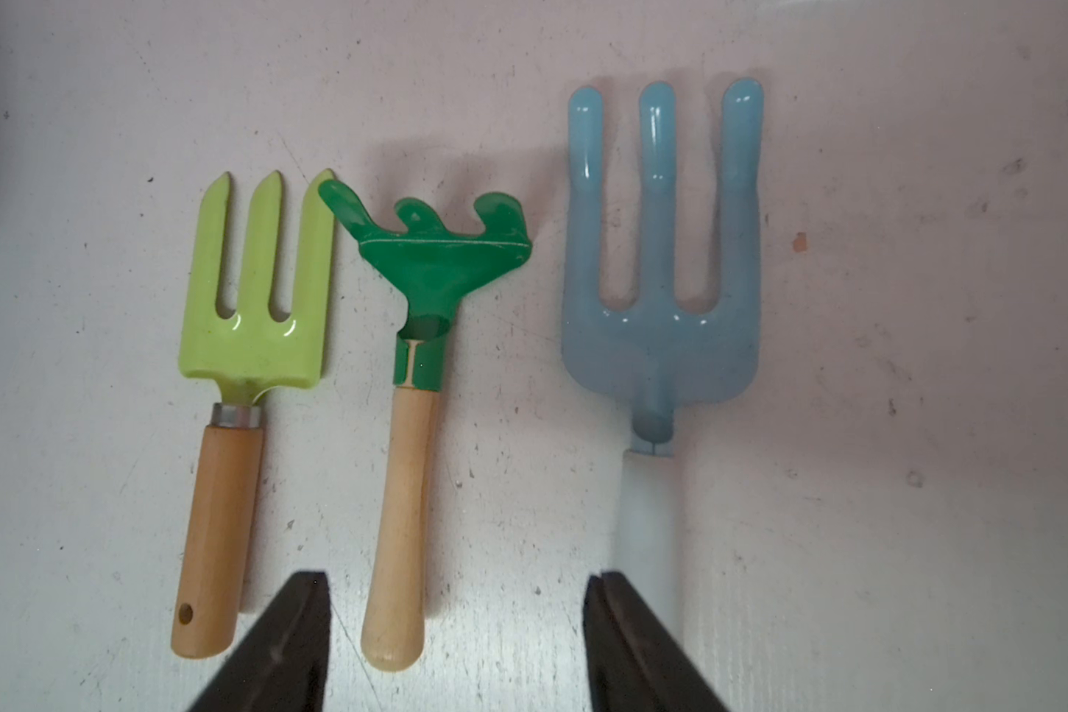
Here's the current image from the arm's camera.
Query: Which way should I slide the picture under the crop box to centre the pale wooden handle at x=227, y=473, left or right?
Result: Right
Query: If the two vertical halves of the frame changed places, would the pale wooden handle be found to the right of the centre line?
Result: Yes
